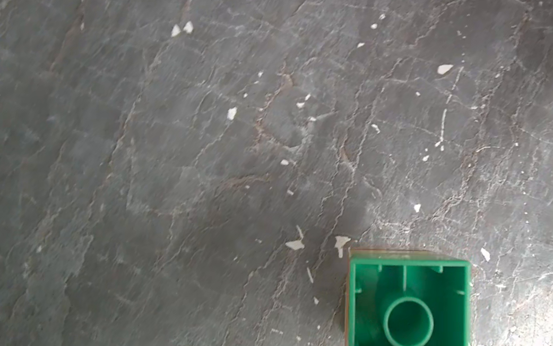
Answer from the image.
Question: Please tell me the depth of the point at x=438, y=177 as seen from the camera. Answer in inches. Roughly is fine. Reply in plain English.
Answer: Relative to the camera, the point at x=438, y=177 sits at a depth of 7 inches.

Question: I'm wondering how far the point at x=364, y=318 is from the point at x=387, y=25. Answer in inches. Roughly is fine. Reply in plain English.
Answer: The real-world distance between the point at x=387, y=25 and the point at x=364, y=318 is approximately 6 inches.

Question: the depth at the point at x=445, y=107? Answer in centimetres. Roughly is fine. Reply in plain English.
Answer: From the lens, the point at x=445, y=107 is about 19 centimetres away.

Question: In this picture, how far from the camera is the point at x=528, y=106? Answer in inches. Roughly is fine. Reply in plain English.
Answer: In camera coordinates, the point at x=528, y=106 has a depth of 7 inches.

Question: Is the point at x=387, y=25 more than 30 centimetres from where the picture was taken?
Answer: no

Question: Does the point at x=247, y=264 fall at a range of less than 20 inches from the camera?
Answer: yes

